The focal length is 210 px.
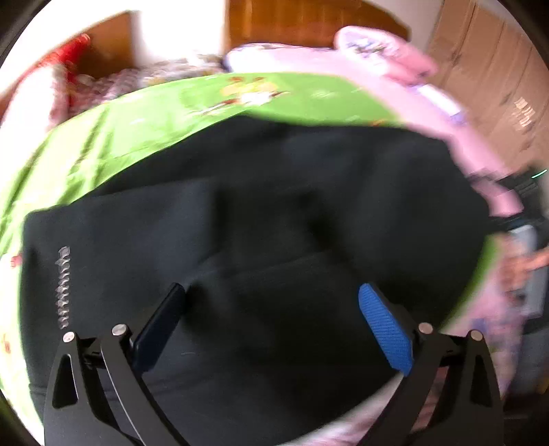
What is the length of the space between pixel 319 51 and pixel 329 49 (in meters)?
0.247

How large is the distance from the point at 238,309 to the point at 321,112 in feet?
1.073

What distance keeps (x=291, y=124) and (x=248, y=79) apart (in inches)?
9.07

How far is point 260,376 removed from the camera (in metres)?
0.098

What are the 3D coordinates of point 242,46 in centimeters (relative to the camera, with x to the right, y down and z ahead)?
(-18.3, -108.7, 92.0)

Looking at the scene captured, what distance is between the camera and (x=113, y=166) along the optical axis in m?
0.199

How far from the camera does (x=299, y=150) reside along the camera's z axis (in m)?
0.215

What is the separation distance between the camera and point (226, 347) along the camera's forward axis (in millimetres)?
103

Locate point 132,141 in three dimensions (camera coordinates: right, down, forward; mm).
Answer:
(-189, -116, 225)

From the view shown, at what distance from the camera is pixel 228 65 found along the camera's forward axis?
976 mm

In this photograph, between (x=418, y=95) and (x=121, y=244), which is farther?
(x=418, y=95)

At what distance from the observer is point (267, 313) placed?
115 millimetres

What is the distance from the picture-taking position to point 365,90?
0.445 meters

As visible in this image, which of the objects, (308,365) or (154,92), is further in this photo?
(154,92)

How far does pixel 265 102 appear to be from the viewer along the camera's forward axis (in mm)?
306

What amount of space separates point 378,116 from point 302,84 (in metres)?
0.173

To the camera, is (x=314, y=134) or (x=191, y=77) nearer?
(x=314, y=134)
